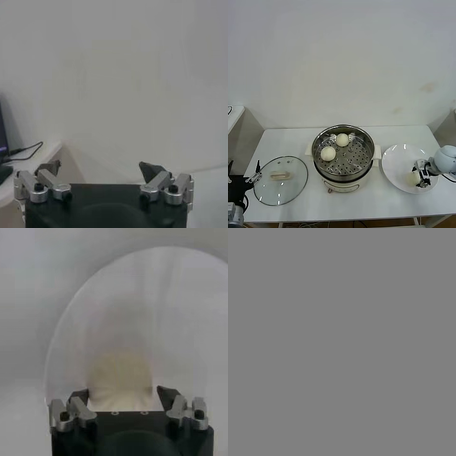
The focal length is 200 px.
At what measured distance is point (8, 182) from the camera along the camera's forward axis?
456 mm

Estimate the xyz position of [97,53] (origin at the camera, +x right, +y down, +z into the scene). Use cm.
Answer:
(-5.7, -19.8, 66.0)

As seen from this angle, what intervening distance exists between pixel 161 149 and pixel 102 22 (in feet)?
1.481

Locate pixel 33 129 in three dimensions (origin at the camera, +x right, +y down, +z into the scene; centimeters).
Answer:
(-30.0, 5.6, 72.9)

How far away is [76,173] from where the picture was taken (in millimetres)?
739

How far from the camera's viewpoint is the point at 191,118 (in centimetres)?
66.5

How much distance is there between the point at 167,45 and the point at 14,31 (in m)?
0.516

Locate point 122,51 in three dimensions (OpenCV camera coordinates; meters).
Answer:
(0.025, -0.196, 0.651)

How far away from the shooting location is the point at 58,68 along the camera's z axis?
68.1 centimetres

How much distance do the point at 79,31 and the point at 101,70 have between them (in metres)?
0.145

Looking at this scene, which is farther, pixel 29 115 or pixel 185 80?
pixel 29 115

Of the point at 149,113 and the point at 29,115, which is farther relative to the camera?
the point at 29,115

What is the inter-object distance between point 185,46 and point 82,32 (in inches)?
12.71

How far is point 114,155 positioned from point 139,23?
0.434 metres

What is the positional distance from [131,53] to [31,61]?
34.5 cm

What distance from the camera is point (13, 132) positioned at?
0.740 meters

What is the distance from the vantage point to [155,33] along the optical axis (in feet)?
2.078

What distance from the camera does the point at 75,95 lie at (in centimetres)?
69.1

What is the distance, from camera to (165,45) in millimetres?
636

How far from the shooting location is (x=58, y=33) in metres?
0.661

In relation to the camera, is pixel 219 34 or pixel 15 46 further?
pixel 15 46
